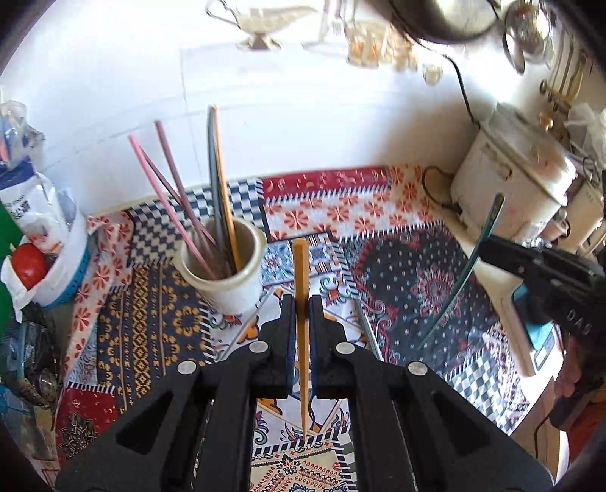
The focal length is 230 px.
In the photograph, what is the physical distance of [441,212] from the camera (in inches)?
17.07

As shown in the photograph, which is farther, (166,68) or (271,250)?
(271,250)

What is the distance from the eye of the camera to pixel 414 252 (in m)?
0.36

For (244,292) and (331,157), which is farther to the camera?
(331,157)

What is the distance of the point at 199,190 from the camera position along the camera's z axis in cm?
33.9

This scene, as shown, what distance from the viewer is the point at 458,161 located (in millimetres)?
462

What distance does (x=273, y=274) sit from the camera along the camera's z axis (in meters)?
0.32

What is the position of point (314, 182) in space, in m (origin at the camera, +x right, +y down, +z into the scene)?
(0.020, -0.106, 0.395)

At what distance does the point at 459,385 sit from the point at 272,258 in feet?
1.10

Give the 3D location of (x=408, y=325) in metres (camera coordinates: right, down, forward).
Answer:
(0.145, 0.113, 0.286)

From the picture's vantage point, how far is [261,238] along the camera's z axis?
0.24 m

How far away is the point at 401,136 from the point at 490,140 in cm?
18.0

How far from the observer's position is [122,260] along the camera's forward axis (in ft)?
0.97

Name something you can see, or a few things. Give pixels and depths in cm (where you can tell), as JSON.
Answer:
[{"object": "white cup", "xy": [223, 273]}, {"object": "orange chopstick", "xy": [300, 273], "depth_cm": 12.1}, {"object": "grey chopstick", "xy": [365, 329], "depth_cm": 27.4}]

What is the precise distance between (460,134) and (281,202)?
16.83 inches

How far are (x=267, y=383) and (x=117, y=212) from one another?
0.41 m

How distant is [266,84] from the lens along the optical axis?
0.25 metres

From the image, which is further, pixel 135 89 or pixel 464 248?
pixel 464 248
